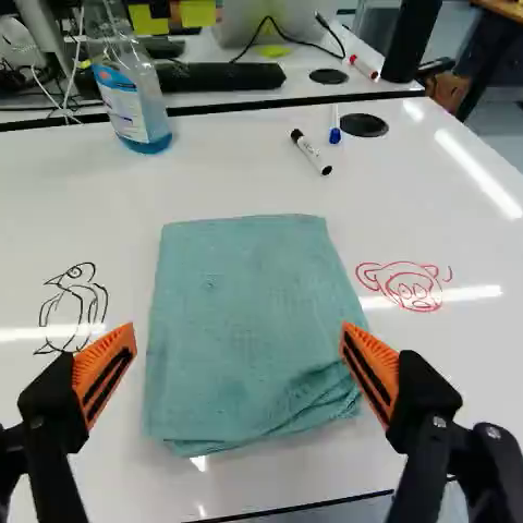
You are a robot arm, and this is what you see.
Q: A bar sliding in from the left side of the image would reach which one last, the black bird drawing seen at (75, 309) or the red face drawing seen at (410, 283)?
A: The red face drawing.
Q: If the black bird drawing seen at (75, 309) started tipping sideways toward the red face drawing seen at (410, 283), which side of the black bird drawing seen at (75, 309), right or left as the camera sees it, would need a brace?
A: Right.
